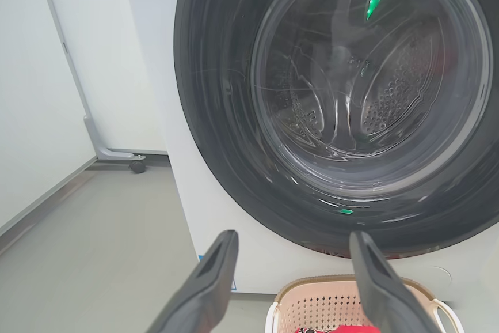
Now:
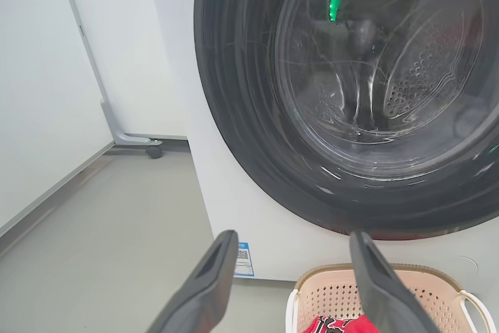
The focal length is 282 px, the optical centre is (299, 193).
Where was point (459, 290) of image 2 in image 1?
[432, 299]
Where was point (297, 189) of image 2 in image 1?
[277, 205]
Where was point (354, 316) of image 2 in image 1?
[335, 326]
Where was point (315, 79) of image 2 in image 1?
[293, 101]
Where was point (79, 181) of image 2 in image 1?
[59, 196]
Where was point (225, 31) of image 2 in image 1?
[205, 58]
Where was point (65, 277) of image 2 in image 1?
[44, 296]
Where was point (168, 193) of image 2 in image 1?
[151, 208]
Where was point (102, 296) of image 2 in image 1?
[81, 314]
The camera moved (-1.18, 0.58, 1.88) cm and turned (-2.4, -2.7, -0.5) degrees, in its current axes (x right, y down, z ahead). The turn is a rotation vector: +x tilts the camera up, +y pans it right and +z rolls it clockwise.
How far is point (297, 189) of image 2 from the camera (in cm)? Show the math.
Same point in image 1: (277, 205)
Lens distortion: small
Corrected for the turn = (277, 205) rotated by (2.4, 2.7, 0.5) degrees = (290, 193)
Disparity in x = 290 - 297 = -7 px, too small to triangulate
Estimated depth ≈ 43.0 cm
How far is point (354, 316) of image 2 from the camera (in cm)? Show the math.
Same point in image 1: (335, 326)
Lens distortion: small
Corrected for the turn = (335, 326) rotated by (2.4, 2.7, 0.5) degrees = (347, 313)
Disparity in x = 347 - 354 = -7 px, too small to triangulate
Estimated depth ≈ 54.5 cm
